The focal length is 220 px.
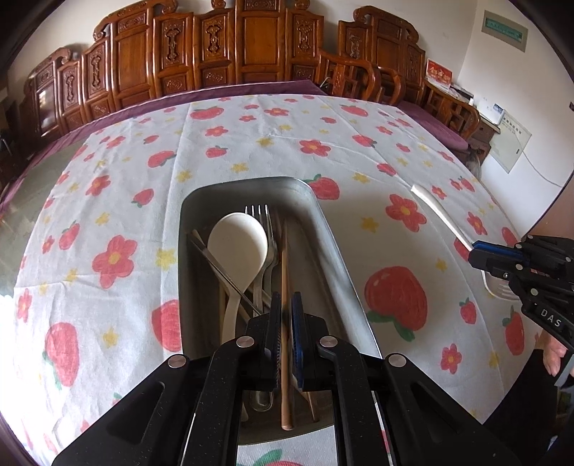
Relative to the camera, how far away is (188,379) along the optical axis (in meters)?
0.061

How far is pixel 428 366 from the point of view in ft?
0.532

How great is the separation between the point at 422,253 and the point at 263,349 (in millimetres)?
244

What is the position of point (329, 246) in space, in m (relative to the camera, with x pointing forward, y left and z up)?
(0.179, -0.035, -0.002)

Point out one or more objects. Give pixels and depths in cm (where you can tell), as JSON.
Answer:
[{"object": "grey metal box", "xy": [330, 229]}, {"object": "metal fork", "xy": [259, 214], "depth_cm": 19.7}, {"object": "wooden chopstick", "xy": [285, 358]}, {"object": "white spoon", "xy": [238, 236], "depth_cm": 18.6}]

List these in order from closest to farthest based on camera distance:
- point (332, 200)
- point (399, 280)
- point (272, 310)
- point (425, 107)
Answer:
point (272, 310) < point (399, 280) < point (332, 200) < point (425, 107)

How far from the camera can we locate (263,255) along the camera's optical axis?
0.183 m

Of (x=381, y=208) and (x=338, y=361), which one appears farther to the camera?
(x=381, y=208)

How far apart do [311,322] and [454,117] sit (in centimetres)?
158.1

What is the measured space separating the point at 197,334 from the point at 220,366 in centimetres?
9.8

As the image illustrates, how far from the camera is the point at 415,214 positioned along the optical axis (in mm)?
281

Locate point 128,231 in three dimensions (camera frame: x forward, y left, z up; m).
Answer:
(0.222, 0.195, 0.016)

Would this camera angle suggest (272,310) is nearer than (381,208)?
Yes

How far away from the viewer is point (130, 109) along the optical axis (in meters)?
0.757

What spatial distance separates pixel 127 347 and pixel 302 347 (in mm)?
180

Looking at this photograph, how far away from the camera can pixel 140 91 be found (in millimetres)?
776

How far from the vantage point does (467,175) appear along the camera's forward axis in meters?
0.399

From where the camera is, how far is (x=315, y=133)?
0.384 meters
